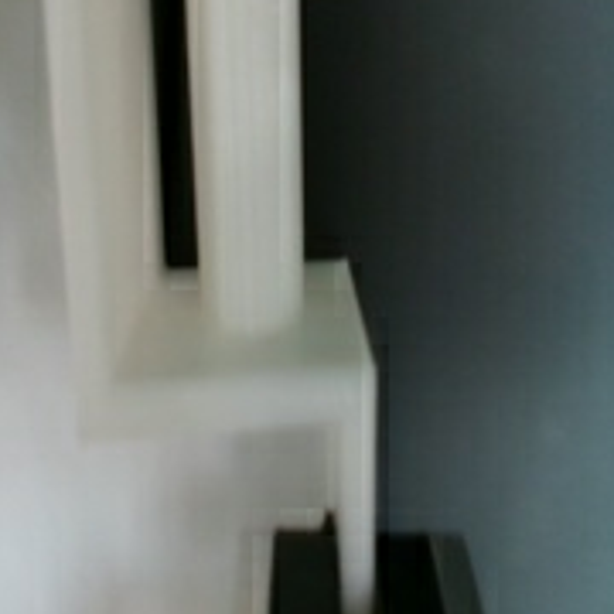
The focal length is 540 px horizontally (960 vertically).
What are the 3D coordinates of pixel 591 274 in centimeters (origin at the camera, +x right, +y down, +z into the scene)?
(5.1, -0.3, 9.6)

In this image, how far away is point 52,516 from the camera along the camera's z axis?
0.110 meters

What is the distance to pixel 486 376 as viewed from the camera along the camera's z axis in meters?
0.098

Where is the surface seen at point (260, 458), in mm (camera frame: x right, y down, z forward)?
(-9, 17, 109)

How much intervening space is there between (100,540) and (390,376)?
6.2 centimetres

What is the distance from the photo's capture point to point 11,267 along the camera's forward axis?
10.1 cm

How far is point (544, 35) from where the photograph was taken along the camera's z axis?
88 mm

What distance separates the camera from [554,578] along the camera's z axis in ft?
0.348

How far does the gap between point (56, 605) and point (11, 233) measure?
0.044 metres

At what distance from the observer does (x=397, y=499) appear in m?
0.101

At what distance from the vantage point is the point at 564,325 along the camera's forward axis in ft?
0.318

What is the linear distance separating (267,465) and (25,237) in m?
0.051

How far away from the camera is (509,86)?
0.089 meters

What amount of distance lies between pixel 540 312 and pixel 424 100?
0.101 feet

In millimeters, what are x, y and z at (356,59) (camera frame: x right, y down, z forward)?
(8, -23, 87)

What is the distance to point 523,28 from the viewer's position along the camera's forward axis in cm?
8.8

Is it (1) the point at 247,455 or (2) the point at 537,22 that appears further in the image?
(1) the point at 247,455

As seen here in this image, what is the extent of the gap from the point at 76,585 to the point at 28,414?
2.2 cm
